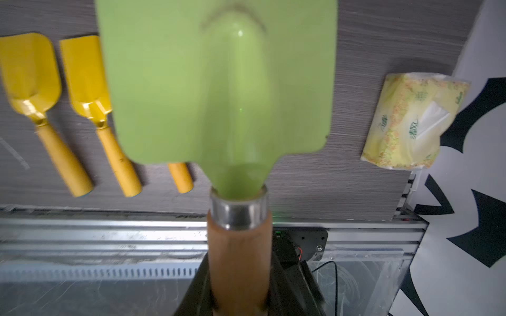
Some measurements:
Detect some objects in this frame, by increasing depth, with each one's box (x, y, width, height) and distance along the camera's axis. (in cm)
- yellow shovel: [60, 36, 82, 161], 21.8 cm
- yellow tissue pack: [361, 73, 109, 97], 24.1 cm

